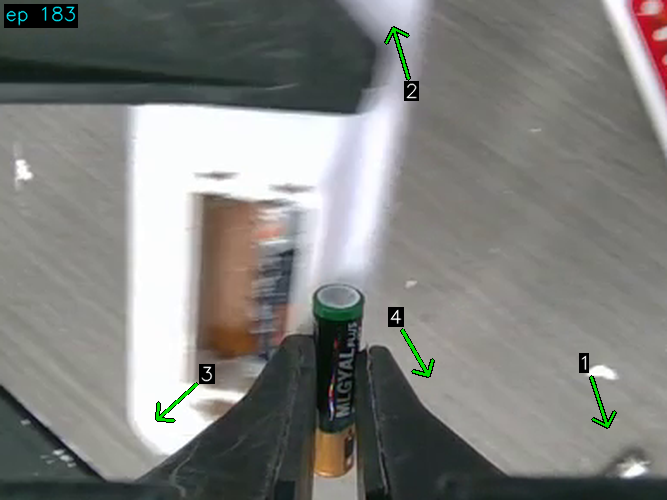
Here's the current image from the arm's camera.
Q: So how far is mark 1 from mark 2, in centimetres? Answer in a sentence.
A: The estimated distance from mark 2 to mark 1 is 21.8 cm.
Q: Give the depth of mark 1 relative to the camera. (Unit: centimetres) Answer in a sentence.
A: Mark 1 appears at a camera distance of 28.8 cm.
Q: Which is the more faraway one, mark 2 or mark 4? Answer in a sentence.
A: Measured from the camera, the farther of mark 2 and mark 4 is mark 4.
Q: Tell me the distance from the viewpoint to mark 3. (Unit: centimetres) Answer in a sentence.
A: The picture puts mark 3 at a depth of 16.7 cm.
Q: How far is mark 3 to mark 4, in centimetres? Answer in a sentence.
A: Mark 4 lies at a distance from mark 3 of about 16.3 cm.
